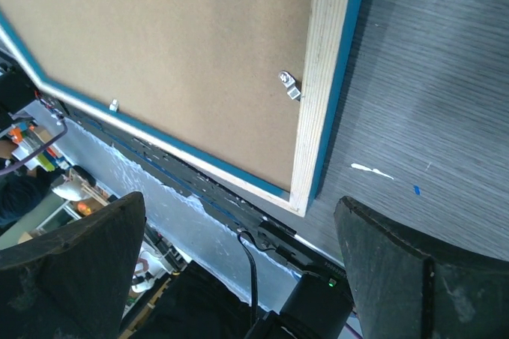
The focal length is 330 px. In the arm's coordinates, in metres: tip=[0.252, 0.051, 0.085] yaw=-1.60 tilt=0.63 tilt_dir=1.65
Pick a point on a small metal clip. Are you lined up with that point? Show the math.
Small metal clip: pixel (288, 80)
Where the gripper would land if lowered straight down: (305, 123)
Offset right in the picture ≈ -0.018 m
Offset up in the picture ≈ 0.014 m
Picture right, in the arm's axes = (cos(yaw), sin(yaw)) = (cos(-1.60), sin(-1.60)) = (-0.029, -1.000)
Picture up, in the arm's axes = (-sin(yaw), cos(yaw)) = (1.000, -0.029)
Move = offset right · picture right + offset up · picture up = -0.018 · (-0.029, -1.000) + 0.014 · (1.000, -0.029) = (0.015, 0.018) m
New position = tip + move = (0.252, 0.051) + (0.015, 0.018) = (0.267, 0.069) m
Distance to move = √(0.015² + 0.018²) = 0.023 m
Lined up (within 0.02 m)? 0.023 ≥ 0.02, so no
